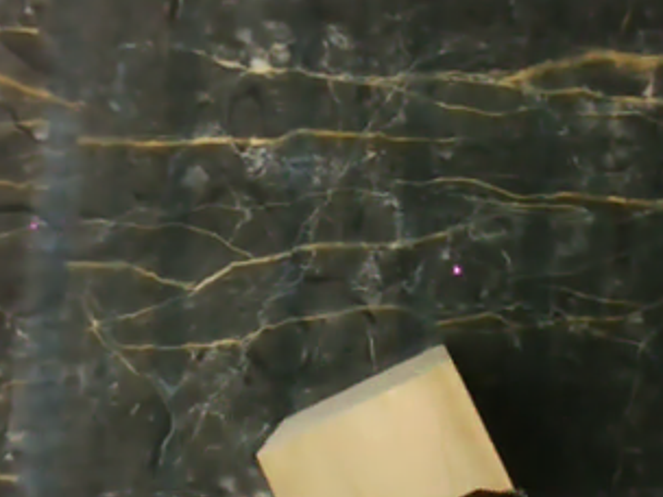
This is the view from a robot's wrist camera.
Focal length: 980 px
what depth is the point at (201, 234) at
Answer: 12.6 inches
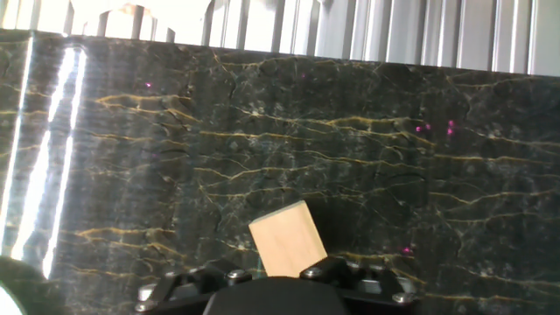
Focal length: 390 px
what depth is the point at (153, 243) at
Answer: 16.8 inches
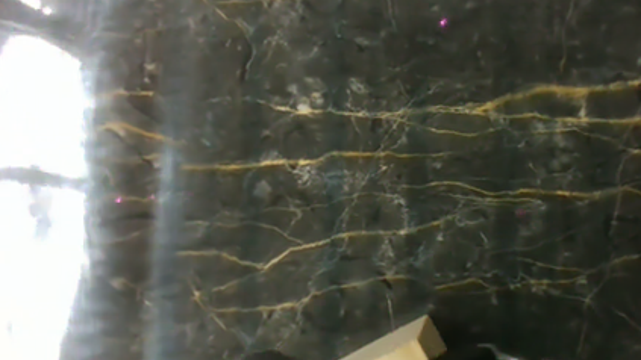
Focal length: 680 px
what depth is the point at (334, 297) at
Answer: 12.3 inches
